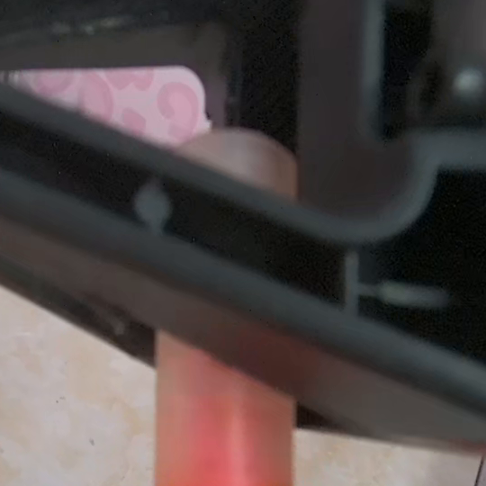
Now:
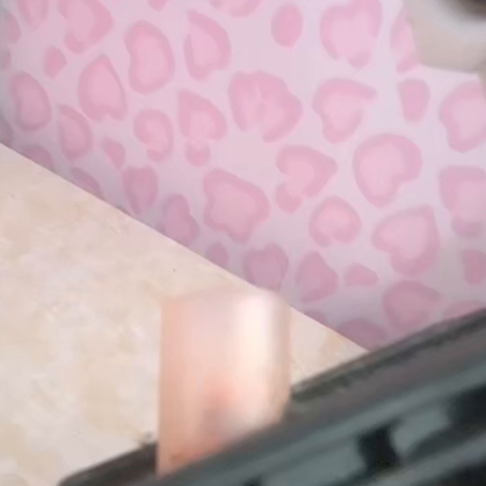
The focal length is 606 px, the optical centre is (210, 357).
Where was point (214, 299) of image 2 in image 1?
moved
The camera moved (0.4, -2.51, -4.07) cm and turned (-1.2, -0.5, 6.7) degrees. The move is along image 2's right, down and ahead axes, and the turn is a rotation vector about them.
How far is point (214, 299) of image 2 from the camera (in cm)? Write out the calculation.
Match in image 1: it moved, so can't triangulate
Estimated depth ~ 6.7 cm
